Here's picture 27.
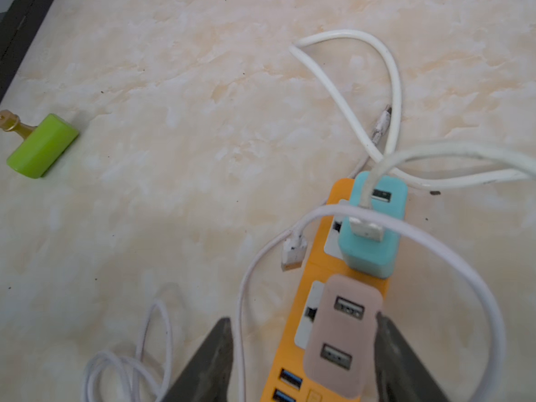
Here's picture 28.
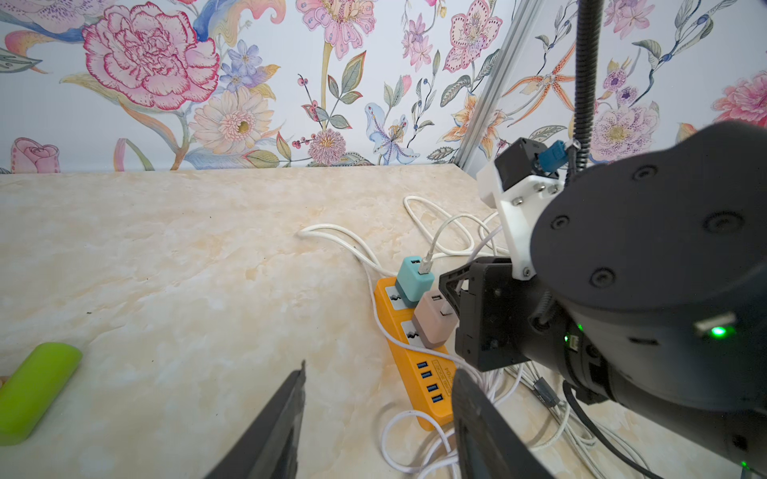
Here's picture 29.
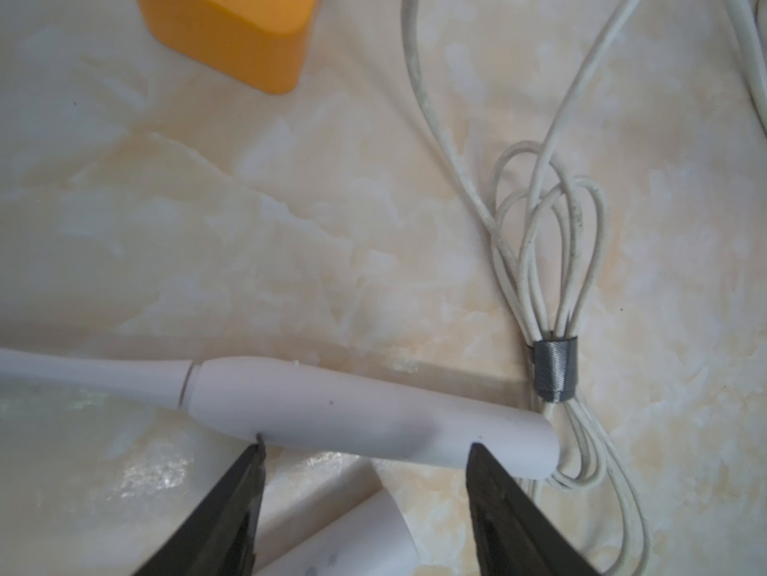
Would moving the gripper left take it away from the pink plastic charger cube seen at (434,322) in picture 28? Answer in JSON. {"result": true}
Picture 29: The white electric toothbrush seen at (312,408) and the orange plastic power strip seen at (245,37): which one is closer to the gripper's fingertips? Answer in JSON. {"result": "white electric toothbrush"}
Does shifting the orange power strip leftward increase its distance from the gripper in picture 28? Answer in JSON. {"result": false}
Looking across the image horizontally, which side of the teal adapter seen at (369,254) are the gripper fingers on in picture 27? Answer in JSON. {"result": "left"}
